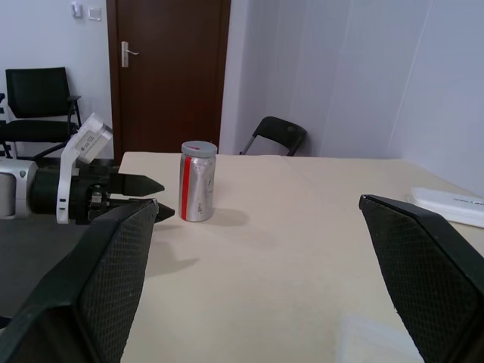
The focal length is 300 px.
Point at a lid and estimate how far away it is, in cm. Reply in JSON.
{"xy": [199, 149], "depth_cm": 40.4}
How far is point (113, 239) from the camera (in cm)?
6.9
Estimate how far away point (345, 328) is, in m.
0.283
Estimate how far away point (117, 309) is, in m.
0.068
